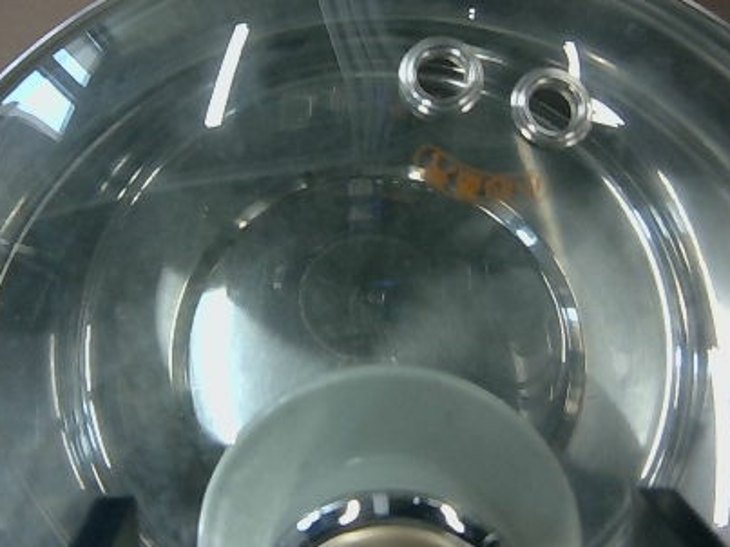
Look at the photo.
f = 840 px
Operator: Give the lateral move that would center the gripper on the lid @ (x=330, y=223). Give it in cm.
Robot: Left by 0.8 cm
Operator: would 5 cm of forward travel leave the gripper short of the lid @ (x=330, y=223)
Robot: Yes
